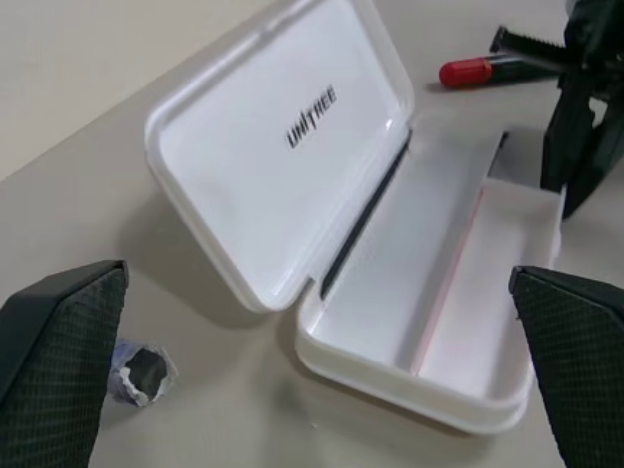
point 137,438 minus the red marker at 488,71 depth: -186 millimeters
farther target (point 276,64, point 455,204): point 455,204
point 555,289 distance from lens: 91 millimeters
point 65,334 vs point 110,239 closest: point 65,334
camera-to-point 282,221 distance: 233 millimeters
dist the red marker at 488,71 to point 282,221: 219 millimeters
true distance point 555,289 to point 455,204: 205 millimeters
